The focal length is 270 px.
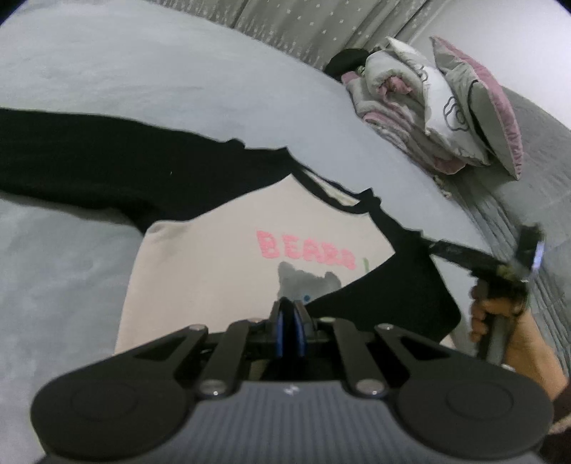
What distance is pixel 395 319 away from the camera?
9.59 inches

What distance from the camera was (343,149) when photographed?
48.7 centimetres

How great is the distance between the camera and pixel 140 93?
25.6 centimetres

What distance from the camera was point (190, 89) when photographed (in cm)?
32.5

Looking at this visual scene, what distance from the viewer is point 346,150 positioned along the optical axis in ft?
1.63

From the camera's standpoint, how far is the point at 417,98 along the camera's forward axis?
0.77m

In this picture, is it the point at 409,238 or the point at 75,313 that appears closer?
the point at 75,313

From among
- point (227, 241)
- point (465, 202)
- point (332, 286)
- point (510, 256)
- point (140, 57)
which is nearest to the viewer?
point (227, 241)

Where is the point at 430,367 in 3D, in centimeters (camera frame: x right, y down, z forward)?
(3.9, 3.4, 6.3)

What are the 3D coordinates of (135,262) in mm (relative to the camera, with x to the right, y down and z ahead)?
(-97, 10, 144)

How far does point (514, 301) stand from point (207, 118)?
16.95 inches

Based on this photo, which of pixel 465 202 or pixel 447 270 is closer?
pixel 447 270

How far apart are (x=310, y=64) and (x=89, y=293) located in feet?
7.92

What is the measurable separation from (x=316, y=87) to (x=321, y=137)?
474mm

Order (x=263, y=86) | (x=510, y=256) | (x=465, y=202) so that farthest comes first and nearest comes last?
(x=465, y=202) > (x=510, y=256) > (x=263, y=86)

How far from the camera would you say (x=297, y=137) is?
399 millimetres

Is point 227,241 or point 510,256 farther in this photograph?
point 510,256

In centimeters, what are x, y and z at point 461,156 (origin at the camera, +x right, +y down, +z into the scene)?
(62.9, -33.3, 80.0)

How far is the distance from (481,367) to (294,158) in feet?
1.01

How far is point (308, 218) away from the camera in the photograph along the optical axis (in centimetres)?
27.4

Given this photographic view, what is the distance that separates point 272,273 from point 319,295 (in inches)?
1.73

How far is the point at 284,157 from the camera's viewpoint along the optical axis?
1.027 ft

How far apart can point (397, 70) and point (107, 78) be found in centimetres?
87.8
